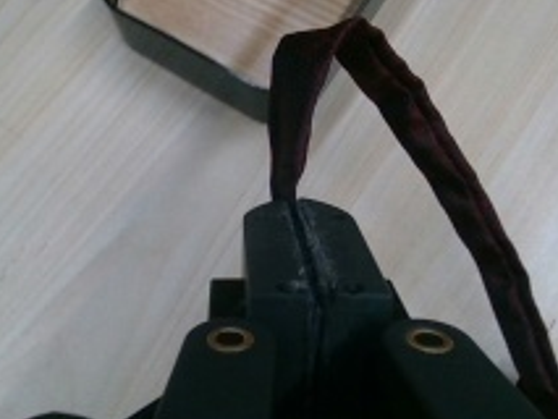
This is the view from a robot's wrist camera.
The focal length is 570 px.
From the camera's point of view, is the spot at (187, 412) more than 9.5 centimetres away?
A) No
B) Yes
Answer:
A
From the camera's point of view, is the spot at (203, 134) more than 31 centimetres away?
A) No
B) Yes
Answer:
A
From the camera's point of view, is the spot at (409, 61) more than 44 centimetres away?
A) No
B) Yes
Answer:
A
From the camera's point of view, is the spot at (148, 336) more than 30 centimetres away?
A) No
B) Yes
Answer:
A
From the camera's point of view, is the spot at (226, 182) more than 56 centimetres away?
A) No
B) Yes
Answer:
A
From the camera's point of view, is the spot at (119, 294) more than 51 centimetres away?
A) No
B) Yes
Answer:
A
